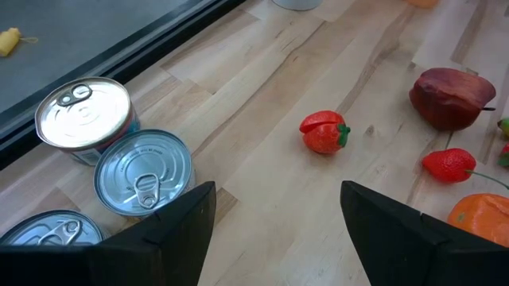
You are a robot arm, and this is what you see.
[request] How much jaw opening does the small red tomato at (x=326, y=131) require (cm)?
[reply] Just about 4.5 cm.
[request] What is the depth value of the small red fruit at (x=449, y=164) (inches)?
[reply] The depth is 10.2 in.
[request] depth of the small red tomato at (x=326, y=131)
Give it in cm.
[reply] About 25.8 cm.
